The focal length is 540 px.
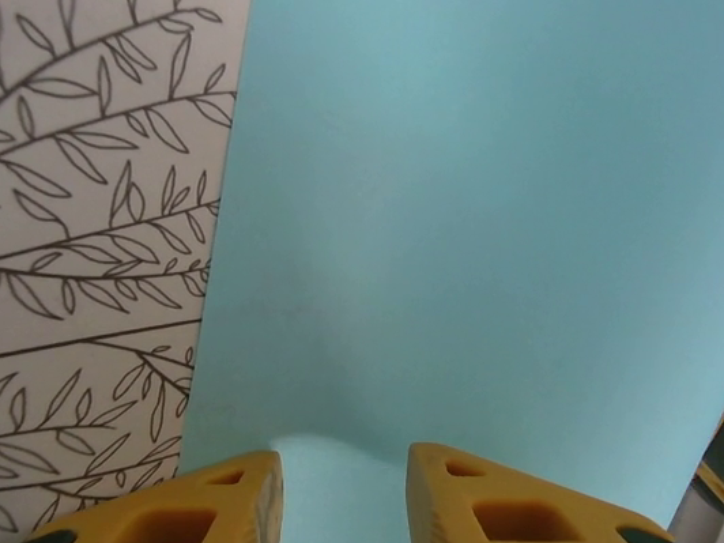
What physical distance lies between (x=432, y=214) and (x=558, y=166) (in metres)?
0.029

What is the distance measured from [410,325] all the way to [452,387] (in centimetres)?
1.8

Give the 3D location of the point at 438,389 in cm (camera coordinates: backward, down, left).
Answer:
(-10.5, 2.3, -1.5)

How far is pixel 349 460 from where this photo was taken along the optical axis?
0.324 ft

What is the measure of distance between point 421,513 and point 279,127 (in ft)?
0.195

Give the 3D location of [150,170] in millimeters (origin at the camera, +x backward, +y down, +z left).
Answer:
(-61, -12, 25)

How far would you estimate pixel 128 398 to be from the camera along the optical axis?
0.224ft

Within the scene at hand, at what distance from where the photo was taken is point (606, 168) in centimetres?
10.8

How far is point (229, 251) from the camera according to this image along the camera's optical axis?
72 mm

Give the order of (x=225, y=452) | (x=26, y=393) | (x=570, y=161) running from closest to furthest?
(x=26, y=393) → (x=225, y=452) → (x=570, y=161)

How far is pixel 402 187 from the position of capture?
8.7cm

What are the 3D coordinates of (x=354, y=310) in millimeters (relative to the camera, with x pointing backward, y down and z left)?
(-89, 7, 1)

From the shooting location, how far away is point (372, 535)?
0.352 ft

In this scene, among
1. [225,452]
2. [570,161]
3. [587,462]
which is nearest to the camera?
[225,452]

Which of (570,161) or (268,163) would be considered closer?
(268,163)

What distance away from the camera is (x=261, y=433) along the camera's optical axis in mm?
87

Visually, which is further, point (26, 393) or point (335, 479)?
point (335, 479)

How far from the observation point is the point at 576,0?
94 mm

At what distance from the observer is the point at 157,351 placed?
6.9 centimetres

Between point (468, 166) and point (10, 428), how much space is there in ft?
0.252

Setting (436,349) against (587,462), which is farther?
(587,462)

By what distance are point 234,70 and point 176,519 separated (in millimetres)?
59

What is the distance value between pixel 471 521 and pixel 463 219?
1.97 inches
